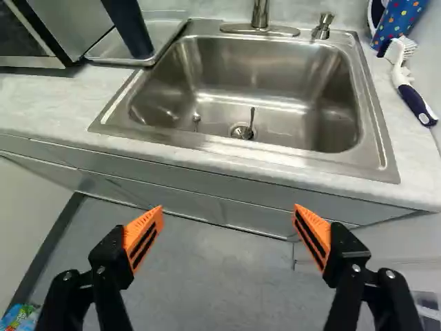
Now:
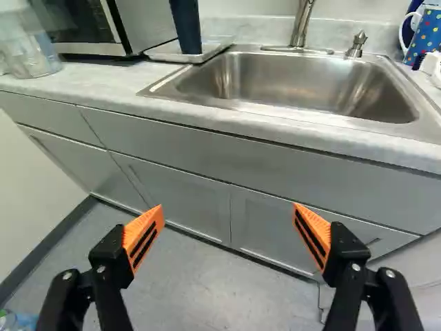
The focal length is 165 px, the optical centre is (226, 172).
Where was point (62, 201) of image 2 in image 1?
[50, 202]
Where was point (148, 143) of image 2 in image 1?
[116, 168]
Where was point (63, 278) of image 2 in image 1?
on the gripper
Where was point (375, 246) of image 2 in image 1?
hidden
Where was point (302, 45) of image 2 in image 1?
[265, 26]
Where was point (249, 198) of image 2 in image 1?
[221, 202]
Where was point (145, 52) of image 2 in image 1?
[85, 55]
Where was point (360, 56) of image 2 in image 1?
[327, 37]
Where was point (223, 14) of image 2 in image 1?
out of view
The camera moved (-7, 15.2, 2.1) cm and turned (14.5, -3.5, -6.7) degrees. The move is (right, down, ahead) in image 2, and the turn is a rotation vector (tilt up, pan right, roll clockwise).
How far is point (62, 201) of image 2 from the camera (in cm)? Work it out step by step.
In image 1: (50, 202)
Lens distortion: too large to triangulate
Depth ≈ 107.5 cm
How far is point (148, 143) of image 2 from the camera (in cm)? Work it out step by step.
In image 1: (116, 168)
Lens distortion: small
Without the rotation = (116, 168) rotated by (-14.5, 3.5, 6.7) degrees = (127, 198)
Shift in y = 198 - 143 = 55 px
Pixels from centre = 198 - 172 = 26 px
Depth = (focal length * move down - pixels from centre * move ahead) / shift = (165 * 15.2 - 26 * 2.1) / 55 = (2508 - 54.6) / 55 = 2453.4 / 55 = 44.6 cm
